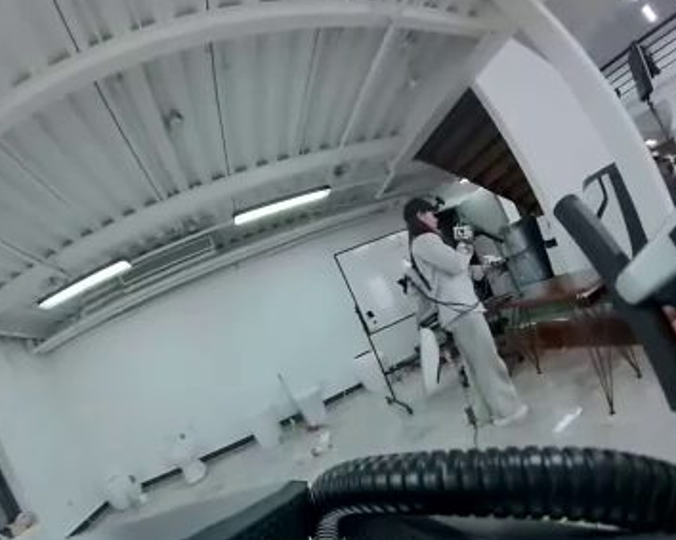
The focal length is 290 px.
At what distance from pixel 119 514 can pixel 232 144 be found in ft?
14.50

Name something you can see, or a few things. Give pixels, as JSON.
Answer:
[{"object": "hose", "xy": [535, 485]}]

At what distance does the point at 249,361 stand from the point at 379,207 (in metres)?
3.15

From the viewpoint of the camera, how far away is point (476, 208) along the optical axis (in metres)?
5.20

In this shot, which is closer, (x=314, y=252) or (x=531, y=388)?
(x=531, y=388)

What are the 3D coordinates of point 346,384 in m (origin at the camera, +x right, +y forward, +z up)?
(0.141, 4.037, -1.695)

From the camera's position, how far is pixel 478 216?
16.994 feet

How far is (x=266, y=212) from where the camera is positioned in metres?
3.28

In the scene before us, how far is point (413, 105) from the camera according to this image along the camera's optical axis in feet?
10.34

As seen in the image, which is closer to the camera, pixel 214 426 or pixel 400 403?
pixel 400 403

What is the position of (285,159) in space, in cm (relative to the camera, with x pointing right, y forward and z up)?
(-55.3, 314.3, 122.0)

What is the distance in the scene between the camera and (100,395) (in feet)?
9.89

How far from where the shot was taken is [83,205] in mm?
2063

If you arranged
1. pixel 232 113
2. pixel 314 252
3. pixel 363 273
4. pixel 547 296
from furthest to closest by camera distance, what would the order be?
1. pixel 314 252
2. pixel 363 273
3. pixel 232 113
4. pixel 547 296

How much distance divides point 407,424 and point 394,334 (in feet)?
5.13

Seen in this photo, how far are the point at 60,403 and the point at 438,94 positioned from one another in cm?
611.7

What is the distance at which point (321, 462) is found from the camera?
209.2cm

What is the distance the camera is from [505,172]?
155.47 inches
